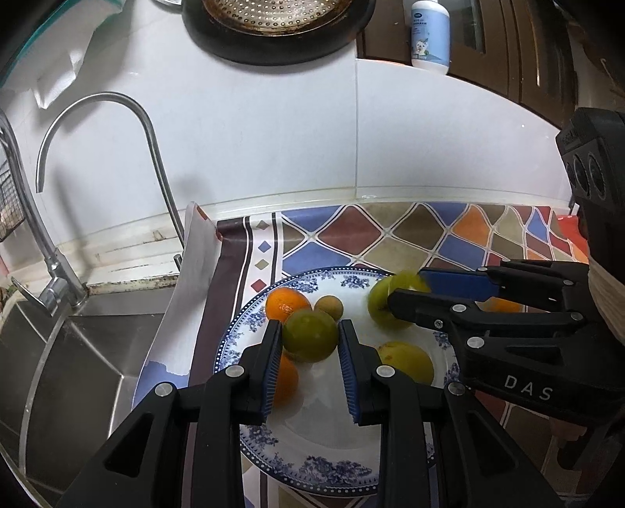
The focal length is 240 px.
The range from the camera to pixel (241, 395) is 7.0 cm.
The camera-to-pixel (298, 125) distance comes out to 26.3 cm.
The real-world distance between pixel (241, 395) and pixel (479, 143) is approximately 44.8 cm.
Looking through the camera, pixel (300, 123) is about 26.2 cm away.
